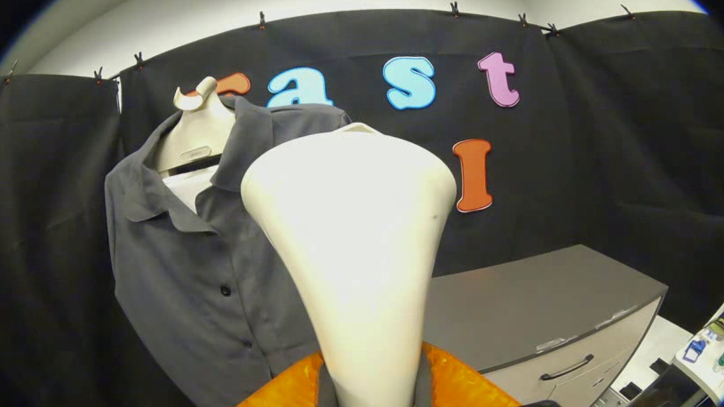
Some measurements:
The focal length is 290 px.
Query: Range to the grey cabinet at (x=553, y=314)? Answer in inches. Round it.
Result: 16 inches
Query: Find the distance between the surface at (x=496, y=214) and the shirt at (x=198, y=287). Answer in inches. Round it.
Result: 44 inches
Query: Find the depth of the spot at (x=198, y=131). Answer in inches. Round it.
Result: 15 inches
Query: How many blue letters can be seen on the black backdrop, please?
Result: Two blue letters
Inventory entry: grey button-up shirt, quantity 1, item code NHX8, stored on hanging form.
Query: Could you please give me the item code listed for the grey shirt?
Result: NHX8
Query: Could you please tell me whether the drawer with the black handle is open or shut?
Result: The drawer is shut.
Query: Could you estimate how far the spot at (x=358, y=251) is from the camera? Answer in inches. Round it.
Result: 4 inches
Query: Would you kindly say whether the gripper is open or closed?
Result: The gripper is closed around a white, flared object.
